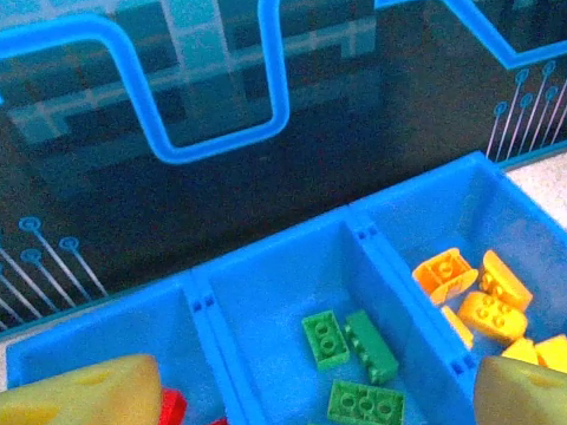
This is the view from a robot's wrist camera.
Answer false or true: the yellow brick seen at (556,352) is to the right of the green brick seen at (367,407). Format: JSON
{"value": "true"}
A person faces the camera. To push the yellow brick seen at (556,352) toward the green brick seen at (367,407), which way should they slide it, their right or left? Format: JSON
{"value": "right"}
